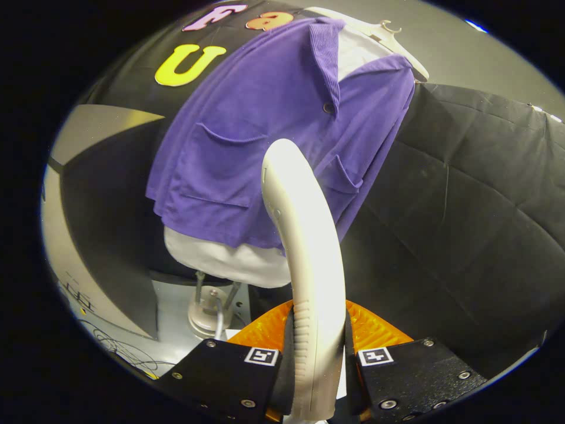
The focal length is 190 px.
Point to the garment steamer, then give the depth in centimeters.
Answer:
[305,259], 10.7 centimeters

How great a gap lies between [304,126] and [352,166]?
0.12 meters

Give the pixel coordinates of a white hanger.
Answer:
(391,35)

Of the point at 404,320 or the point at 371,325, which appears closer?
the point at 371,325

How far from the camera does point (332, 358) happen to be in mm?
75

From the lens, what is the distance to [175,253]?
1.081ft

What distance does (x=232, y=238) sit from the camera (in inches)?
11.96

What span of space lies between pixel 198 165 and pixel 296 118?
0.16 metres

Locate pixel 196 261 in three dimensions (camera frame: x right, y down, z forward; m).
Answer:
(-0.170, 0.105, 0.335)

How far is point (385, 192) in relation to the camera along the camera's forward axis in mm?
700

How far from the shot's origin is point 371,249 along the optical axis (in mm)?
680

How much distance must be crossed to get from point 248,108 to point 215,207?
0.565 ft

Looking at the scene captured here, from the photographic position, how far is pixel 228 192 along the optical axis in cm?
27.8

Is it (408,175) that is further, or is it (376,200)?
(376,200)

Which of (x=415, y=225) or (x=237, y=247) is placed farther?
(x=415, y=225)

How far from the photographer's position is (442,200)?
18.64 inches

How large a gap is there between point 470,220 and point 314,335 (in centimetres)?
60.6

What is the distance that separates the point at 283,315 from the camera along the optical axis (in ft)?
0.36

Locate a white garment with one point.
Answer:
(232, 259)

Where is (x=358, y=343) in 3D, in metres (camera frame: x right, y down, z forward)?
(0.034, 0.075, 0.069)

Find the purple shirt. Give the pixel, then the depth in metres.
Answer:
(267, 135), 0.256 metres
